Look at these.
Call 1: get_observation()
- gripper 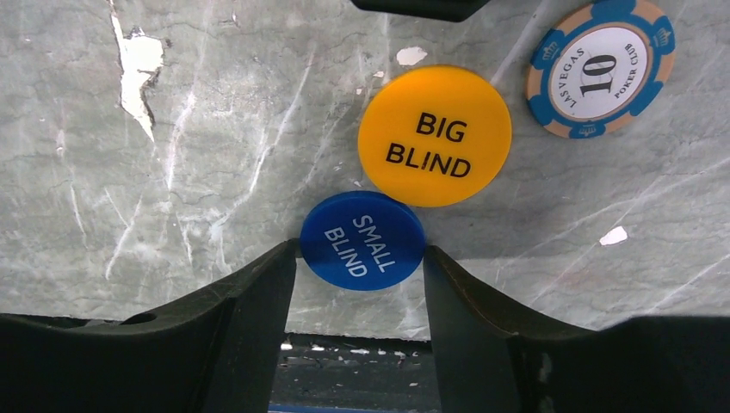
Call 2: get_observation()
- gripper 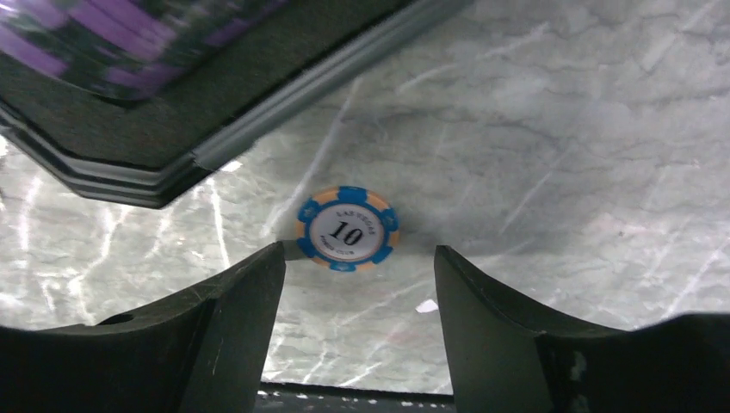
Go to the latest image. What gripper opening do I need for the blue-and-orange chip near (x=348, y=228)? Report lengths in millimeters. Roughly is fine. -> 40 millimeters
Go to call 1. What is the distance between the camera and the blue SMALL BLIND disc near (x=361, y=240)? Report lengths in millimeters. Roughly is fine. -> 143 millimeters
